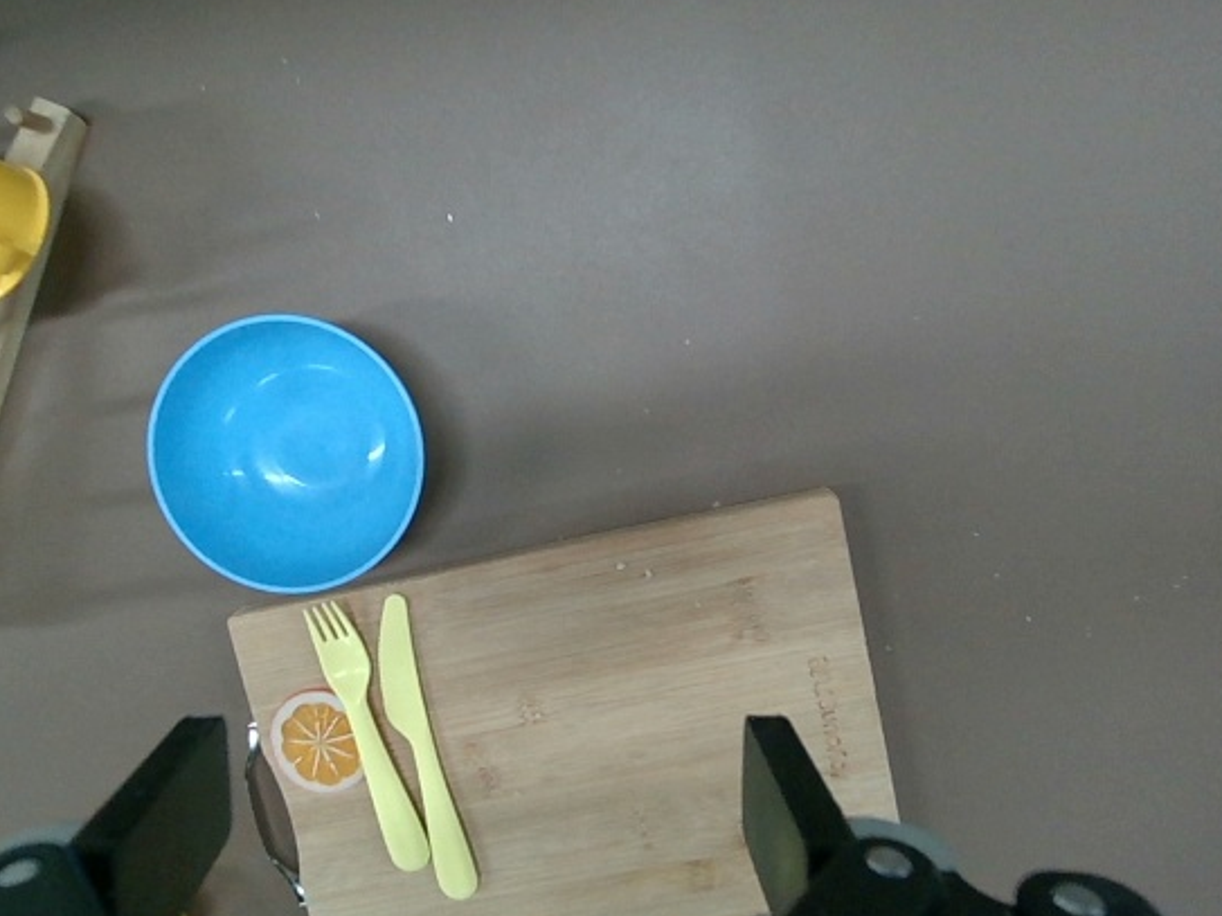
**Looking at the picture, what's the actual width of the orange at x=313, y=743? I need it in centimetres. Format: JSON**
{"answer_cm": 4.6}

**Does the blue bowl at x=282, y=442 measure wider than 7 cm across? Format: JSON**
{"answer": true}

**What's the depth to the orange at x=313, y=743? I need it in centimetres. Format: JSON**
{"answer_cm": 46.9}

